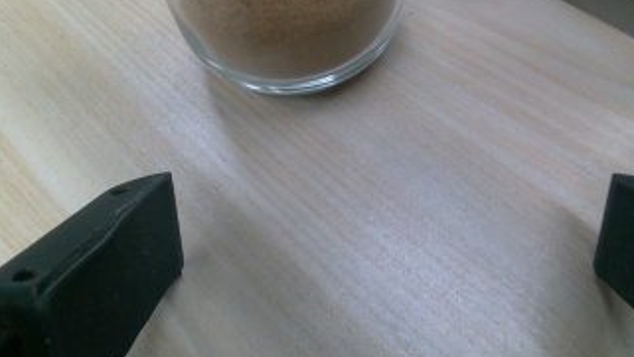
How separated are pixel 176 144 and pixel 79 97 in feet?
0.15

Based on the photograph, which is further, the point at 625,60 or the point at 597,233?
the point at 625,60

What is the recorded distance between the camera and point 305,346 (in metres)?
0.13

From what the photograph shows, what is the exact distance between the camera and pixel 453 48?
165 mm

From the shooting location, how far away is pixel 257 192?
146mm

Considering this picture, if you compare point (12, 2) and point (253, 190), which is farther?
point (12, 2)

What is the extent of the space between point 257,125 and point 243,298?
0.06 meters

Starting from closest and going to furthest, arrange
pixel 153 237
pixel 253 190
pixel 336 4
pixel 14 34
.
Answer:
pixel 153 237 < pixel 336 4 < pixel 253 190 < pixel 14 34

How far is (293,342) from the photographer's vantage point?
4.97 inches

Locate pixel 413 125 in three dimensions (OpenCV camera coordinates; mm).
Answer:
(35, -19, 152)

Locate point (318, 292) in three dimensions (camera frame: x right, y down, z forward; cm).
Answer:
(0.1, 3.5, 13.1)

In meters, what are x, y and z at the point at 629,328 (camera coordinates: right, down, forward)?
(0.089, 0.043, 0.117)

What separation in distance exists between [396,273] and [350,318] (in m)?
0.02

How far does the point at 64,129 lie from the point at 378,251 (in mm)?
121

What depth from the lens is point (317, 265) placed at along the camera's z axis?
13.5cm

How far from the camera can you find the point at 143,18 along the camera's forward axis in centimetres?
18.1

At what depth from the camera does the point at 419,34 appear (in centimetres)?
16.8

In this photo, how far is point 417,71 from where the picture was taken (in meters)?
0.16

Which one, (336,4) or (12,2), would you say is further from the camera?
(12,2)

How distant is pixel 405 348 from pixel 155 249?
76 mm

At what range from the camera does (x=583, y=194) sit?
138mm

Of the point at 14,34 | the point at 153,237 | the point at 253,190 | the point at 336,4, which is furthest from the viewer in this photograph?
the point at 14,34

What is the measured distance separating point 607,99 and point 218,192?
145 millimetres
